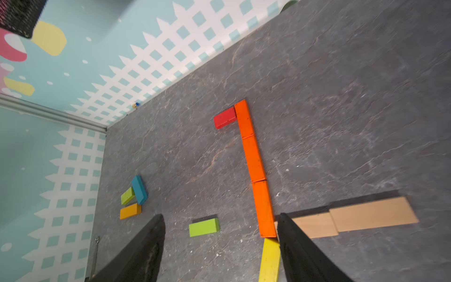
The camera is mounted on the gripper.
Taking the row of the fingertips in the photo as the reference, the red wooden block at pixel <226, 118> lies above it.
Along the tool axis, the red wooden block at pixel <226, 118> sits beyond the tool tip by 12.4 in.
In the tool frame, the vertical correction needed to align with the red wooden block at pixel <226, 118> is 2.0 in down.
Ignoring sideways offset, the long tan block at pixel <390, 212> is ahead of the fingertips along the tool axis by 3.5 in.
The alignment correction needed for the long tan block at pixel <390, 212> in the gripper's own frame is 9.0 in to the right and 3.7 in down.
